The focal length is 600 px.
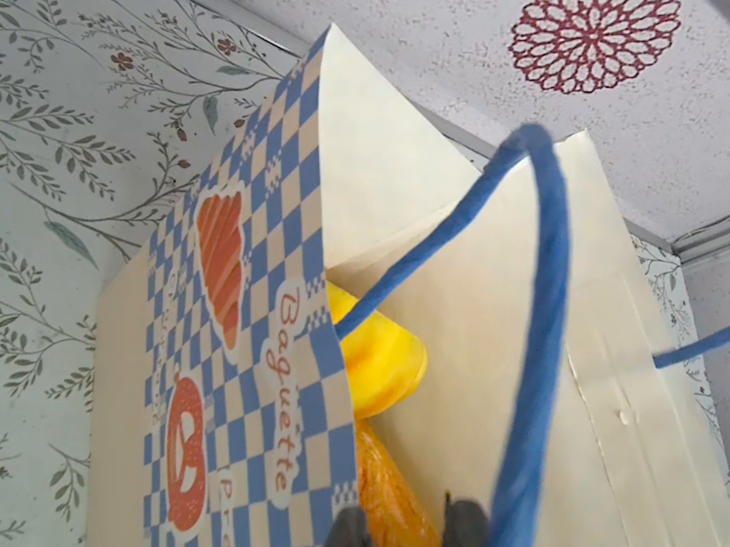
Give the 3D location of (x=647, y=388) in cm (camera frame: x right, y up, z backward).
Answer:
(11.1, -4.2, -23.1)

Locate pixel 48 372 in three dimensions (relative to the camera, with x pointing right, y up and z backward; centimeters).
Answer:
(-17.8, -5.0, -36.5)

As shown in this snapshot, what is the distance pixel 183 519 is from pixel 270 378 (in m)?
0.081

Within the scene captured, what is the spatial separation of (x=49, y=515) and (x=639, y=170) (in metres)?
0.723

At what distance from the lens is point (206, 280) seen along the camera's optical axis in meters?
0.243

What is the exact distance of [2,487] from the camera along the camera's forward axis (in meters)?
0.339

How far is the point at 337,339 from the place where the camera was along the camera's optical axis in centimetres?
15.9

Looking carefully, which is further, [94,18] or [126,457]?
[94,18]

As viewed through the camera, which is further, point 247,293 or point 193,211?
point 193,211

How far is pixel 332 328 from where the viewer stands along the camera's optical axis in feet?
0.531

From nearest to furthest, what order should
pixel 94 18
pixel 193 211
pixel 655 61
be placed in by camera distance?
pixel 193 211 < pixel 94 18 < pixel 655 61

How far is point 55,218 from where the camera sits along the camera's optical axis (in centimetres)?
39.1

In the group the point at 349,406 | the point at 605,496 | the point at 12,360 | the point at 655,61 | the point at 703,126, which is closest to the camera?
the point at 349,406

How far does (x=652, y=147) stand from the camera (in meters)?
0.723

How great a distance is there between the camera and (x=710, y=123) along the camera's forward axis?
0.675 m

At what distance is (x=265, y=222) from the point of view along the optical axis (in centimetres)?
20.3

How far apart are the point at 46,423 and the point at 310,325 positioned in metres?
0.252

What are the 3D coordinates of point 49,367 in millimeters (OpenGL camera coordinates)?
(-178, -47, -366)

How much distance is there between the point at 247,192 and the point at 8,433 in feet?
0.725

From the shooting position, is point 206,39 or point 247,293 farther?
point 206,39

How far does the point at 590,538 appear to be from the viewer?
0.249 m

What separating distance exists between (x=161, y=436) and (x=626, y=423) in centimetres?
19.0

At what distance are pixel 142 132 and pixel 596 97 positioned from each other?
48.1 centimetres
